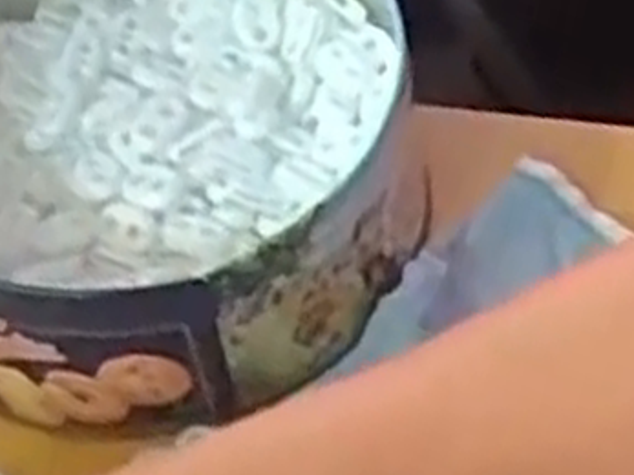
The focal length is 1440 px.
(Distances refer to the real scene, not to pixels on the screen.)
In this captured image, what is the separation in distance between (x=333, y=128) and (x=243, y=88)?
3.4cm

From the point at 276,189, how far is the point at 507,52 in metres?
0.63

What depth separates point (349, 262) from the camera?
0.44 metres

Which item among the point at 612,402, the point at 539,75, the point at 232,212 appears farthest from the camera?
the point at 539,75

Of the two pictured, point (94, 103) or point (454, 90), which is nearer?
point (94, 103)

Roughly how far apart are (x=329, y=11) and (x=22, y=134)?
114 millimetres

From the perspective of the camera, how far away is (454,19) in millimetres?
1064

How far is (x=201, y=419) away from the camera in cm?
44.6

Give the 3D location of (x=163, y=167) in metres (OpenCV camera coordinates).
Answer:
(-0.050, -0.023, 0.474)

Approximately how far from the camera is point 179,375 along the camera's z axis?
429 mm

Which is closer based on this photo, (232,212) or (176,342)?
(176,342)

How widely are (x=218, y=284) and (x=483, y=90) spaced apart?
0.73 m

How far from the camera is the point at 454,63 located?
1.10 metres

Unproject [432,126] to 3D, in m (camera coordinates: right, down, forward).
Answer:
(0.043, -0.041, 0.535)

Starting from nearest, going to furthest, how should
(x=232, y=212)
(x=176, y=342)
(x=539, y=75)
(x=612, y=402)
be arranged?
1. (x=612, y=402)
2. (x=176, y=342)
3. (x=232, y=212)
4. (x=539, y=75)

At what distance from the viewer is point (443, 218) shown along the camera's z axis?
0.55 meters

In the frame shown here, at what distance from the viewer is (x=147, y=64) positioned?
1.662 ft

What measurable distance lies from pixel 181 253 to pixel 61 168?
5.9cm

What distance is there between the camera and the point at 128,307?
1.339ft

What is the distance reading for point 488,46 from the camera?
1.07m

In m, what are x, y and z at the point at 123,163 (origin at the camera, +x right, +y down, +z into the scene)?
(-0.064, -0.025, 0.480)

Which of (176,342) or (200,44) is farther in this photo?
(200,44)
